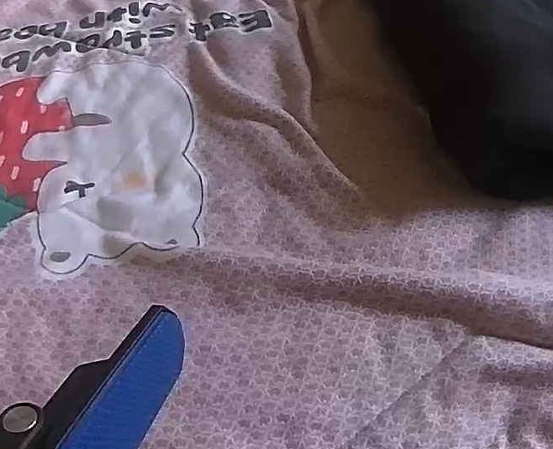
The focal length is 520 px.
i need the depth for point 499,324 16.9 cm.
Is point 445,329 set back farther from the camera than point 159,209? Nope.
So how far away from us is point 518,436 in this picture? 15.0 cm.
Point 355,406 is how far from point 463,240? 8.2 cm.
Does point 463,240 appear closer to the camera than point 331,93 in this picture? Yep.
